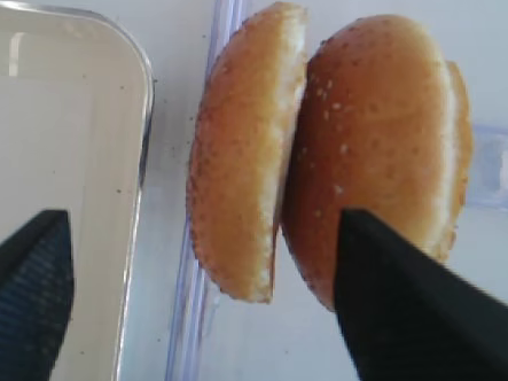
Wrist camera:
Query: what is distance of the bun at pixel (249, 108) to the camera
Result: 136mm
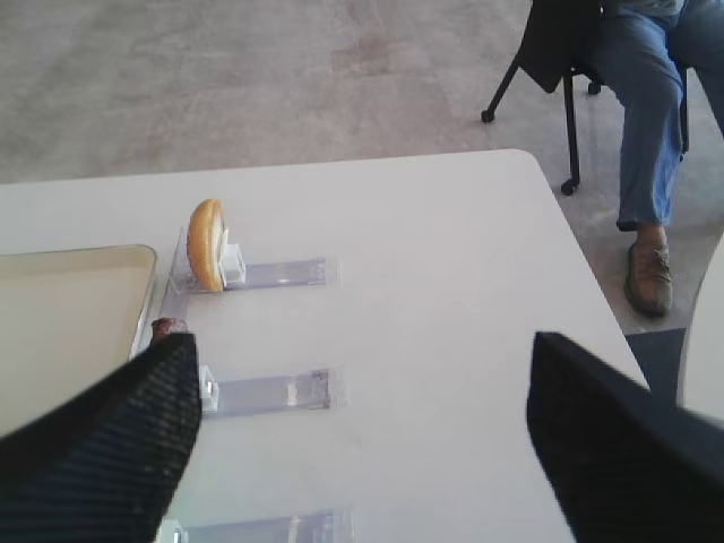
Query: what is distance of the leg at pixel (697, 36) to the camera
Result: 1444mm
